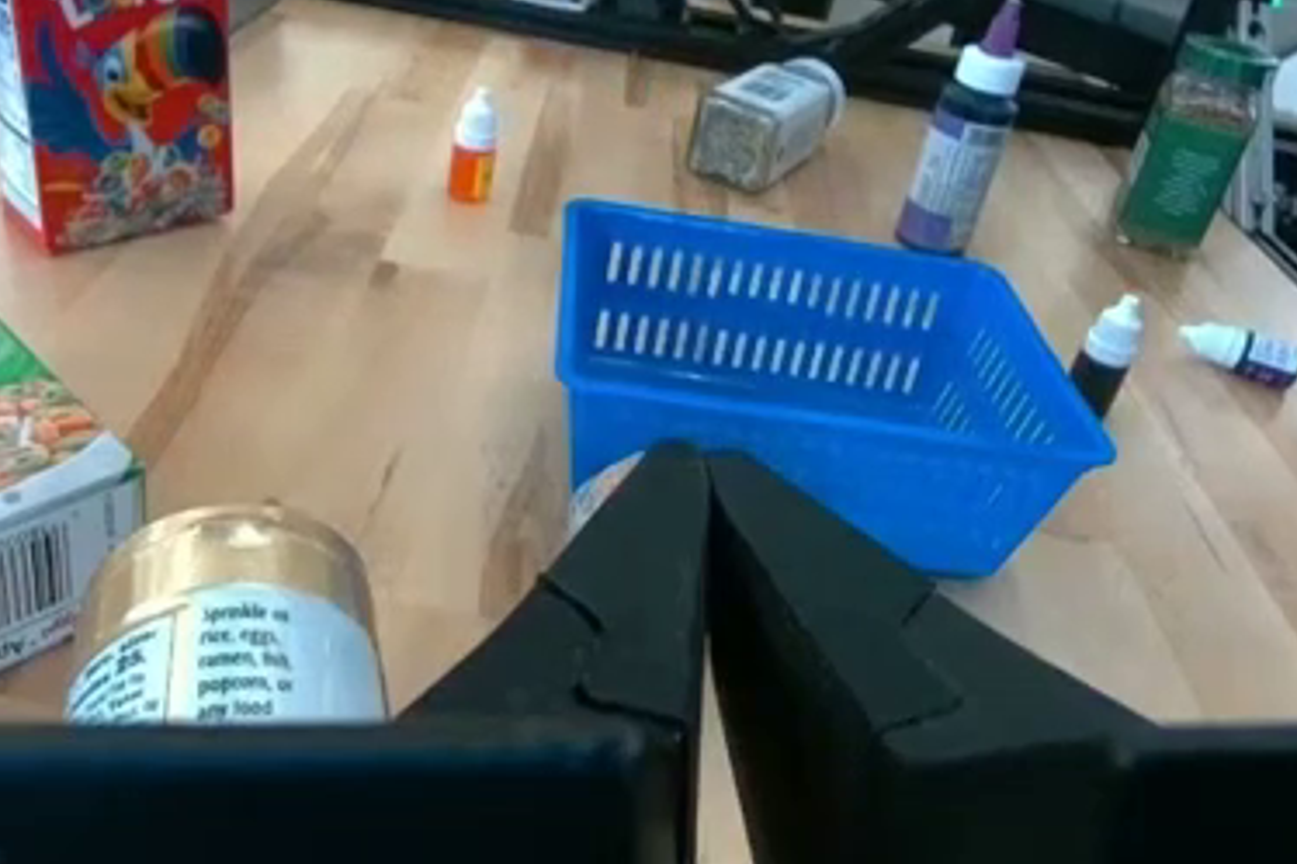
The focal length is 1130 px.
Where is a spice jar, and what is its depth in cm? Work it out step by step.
Pixel: (1201, 123)
Edges: (1147, 248), (1237, 41)
Apparent span = √((1237 − 1147)² + (248 − 41)²) = 226 px
True span ≈ 12.0 cm
Distance = focal length × true span / apparent span = 1130 × 12.0 / 226 = 60.0 cm
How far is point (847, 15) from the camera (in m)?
0.953
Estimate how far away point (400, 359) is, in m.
0.424
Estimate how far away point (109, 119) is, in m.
0.427
